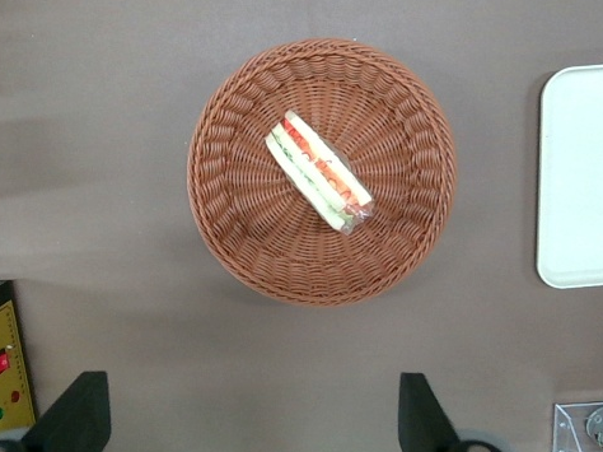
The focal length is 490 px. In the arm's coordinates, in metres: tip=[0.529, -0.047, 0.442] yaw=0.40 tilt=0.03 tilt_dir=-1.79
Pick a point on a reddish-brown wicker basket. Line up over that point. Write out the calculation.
Reddish-brown wicker basket: at (358, 97)
Where the gripper would land: (288, 196)
Gap right in the image ≈ 0.080 m
Gap up in the image ≈ 0.114 m
Image right, in the arm's axes = (cos(yaw), sin(yaw)) = (cos(0.40), sin(0.40)) = (0.921, 0.389)
Image up, in the arm's axes = (-sin(yaw), cos(yaw)) = (-0.389, 0.921)
Move = gap right × image right + gap up × image up = 0.080 × (0.921, 0.389) + 0.114 × (-0.389, 0.921) = (0.029, 0.136) m
Goal = tip + move = (0.529, -0.047) + (0.029, 0.136) = (0.558, 0.089) m
Length of the move = √(0.029² + 0.136²) = 0.139 m
Already lined up (within 0.02 m)? 0.139 ≥ 0.02, so no
